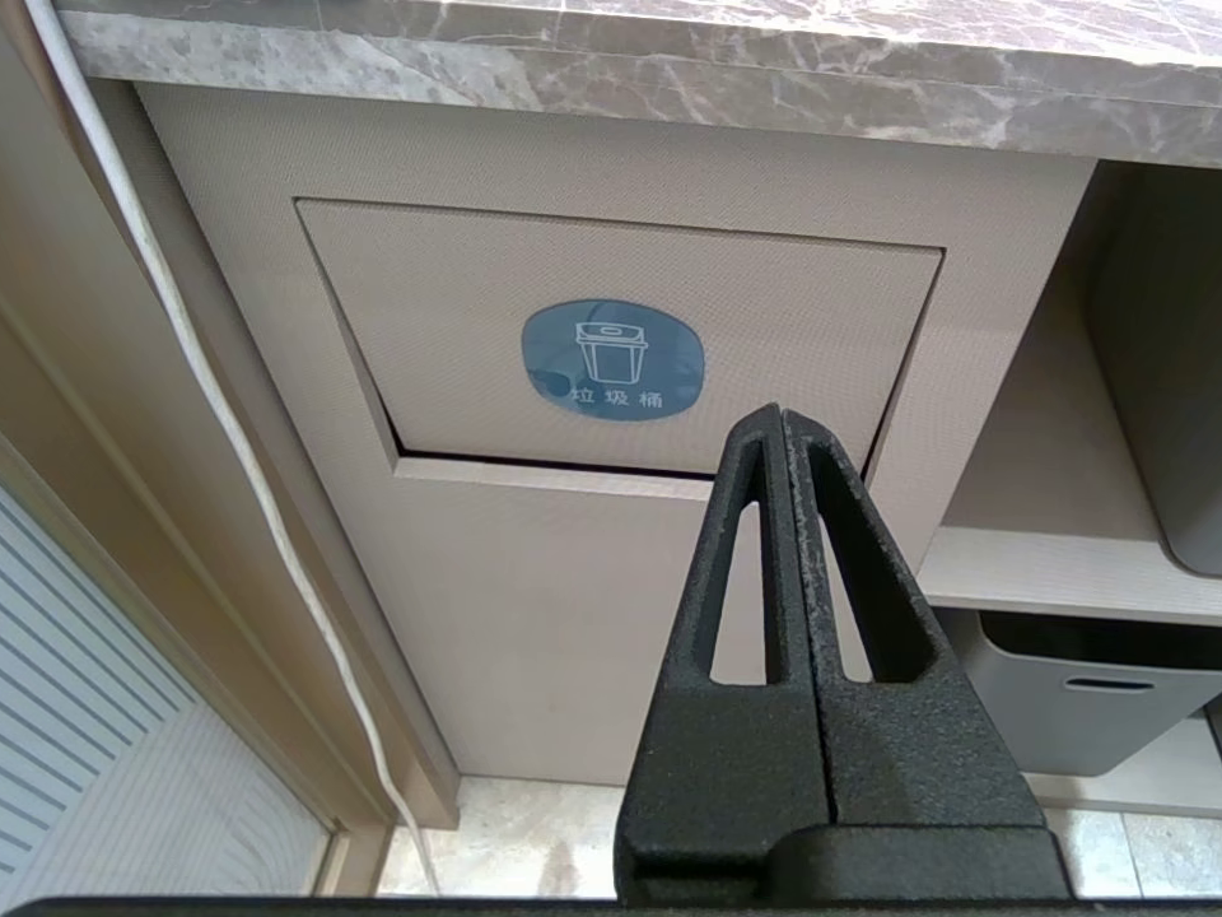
Q: Could you tell me the width of the round blue sticker at (610,352)?
A) 9.8 centimeters B) 20.8 centimeters
A: A
Q: The round blue sticker at (610,352) is how far from the camera?
A) 44.5 centimeters B) 94.7 centimeters C) 20.9 centimeters
A: A
